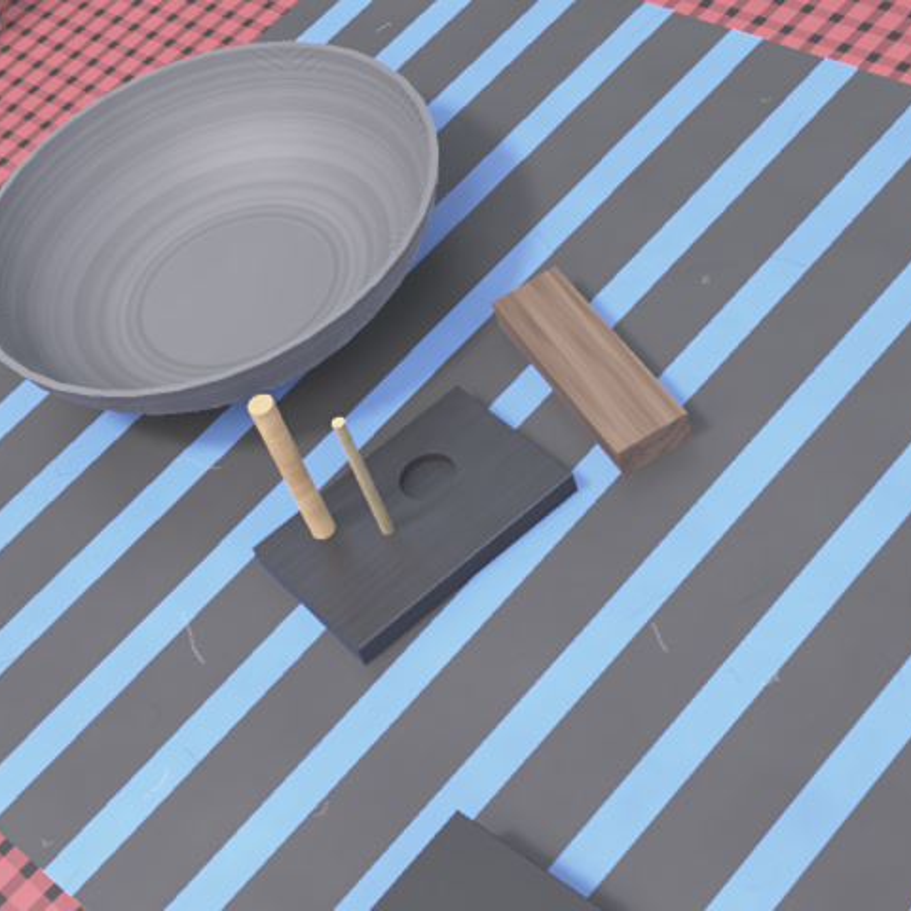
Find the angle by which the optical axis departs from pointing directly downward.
~43°
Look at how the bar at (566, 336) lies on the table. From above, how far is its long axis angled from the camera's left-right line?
~63°
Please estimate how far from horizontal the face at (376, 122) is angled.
~54°
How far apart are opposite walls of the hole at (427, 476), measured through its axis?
~20 millimeters
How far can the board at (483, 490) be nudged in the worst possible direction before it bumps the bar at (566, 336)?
~15 millimeters
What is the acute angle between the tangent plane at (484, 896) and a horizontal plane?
~0°
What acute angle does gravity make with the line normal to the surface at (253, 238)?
~0°
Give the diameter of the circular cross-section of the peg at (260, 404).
~8 millimeters
